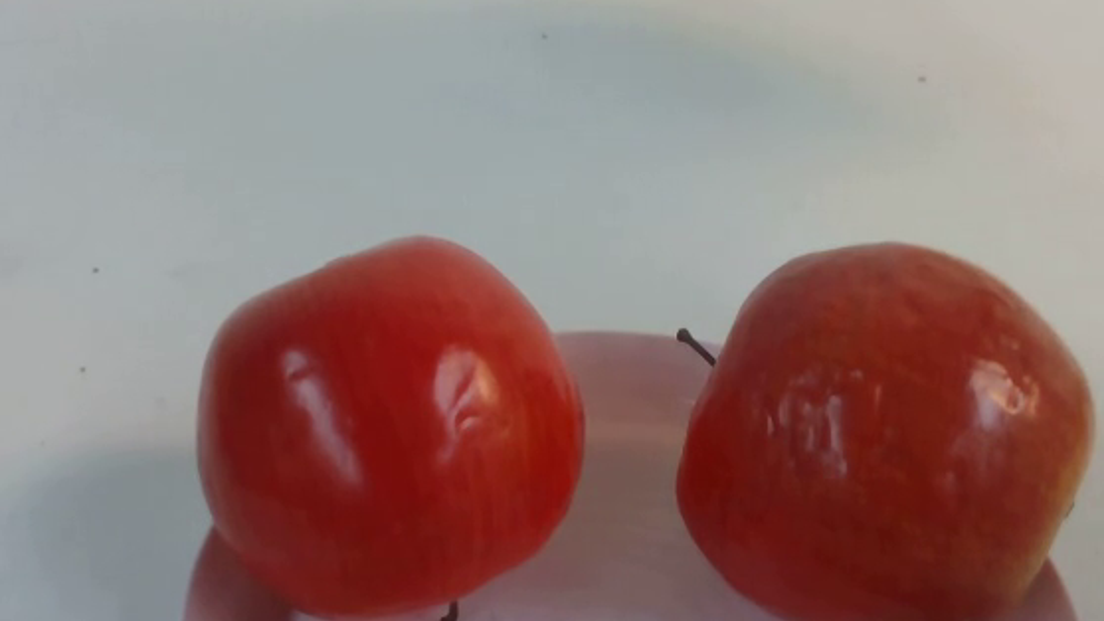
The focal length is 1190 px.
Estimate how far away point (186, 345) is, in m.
0.351
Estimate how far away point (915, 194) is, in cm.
39.2
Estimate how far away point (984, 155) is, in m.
0.408
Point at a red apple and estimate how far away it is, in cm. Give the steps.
Pixel: (887, 451)
Endpoints: (716, 364), (1057, 527)
Span in the image = sqrt((1057 - 716)^2 + (527 - 364)^2) = 378 px
Physical span: about 6.3 cm
Depth = focal length * physical span / span in the image = 1190 * 6.3 / 378 = 19.8 cm
